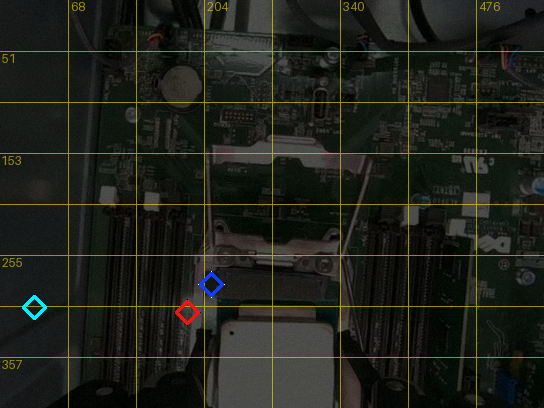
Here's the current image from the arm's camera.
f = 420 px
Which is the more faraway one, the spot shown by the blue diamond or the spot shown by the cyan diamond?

The more distant is the spot shown by the blue diamond.

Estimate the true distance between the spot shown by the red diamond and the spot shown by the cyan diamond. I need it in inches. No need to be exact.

About 3 inches.

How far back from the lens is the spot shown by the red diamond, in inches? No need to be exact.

I'd say 8 inches.

